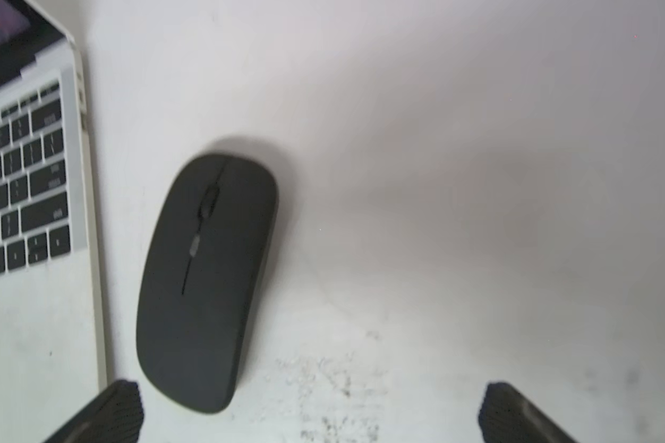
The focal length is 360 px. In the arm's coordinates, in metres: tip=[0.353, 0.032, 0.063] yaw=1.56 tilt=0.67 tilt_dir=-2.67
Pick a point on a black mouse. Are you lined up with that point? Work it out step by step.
Black mouse: at (216, 220)
Going straight down, the gripper lands at: (354, 342)
Gap right in the image ≈ -0.059 m
Gap up in the image ≈ 0.048 m
Image right, in the arm's axes = (cos(yaw), sin(yaw)) = (cos(1.56), sin(1.56)) = (0.011, 1.000)
Image up, in the arm's axes = (-sin(yaw), cos(yaw)) = (-1.000, 0.011)
Move = gap right × image right + gap up × image up = -0.059 × (0.011, 1.000) + 0.048 × (-1.000, 0.011) = (-0.049, -0.058) m
New position = tip + move = (0.353, 0.032) + (-0.049, -0.058) = (0.304, -0.026) m
Distance to move = √((-0.049)² + (-0.058)²) = 0.076 m
Lined up (within 0.02 m)? 0.076 ≥ 0.02, so no
